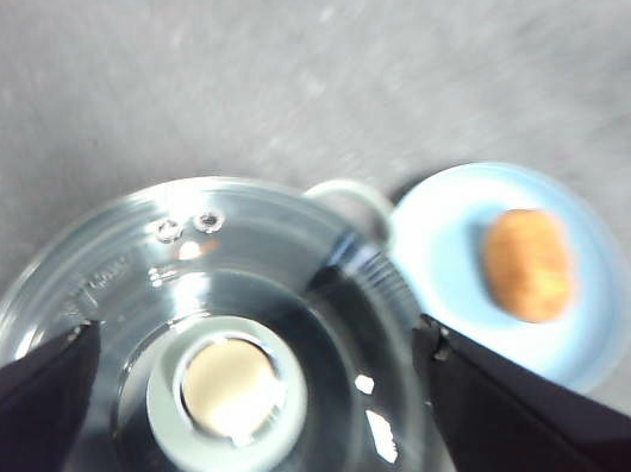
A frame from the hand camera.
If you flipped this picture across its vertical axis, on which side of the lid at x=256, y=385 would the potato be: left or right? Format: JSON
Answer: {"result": "left"}
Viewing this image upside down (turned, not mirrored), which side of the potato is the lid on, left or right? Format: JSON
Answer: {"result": "right"}
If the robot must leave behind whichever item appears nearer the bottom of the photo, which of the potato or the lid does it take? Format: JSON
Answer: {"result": "the potato"}
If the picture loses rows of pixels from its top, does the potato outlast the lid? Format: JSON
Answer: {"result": "no"}
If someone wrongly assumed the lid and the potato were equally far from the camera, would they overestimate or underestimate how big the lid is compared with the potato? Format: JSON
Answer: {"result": "overestimate"}
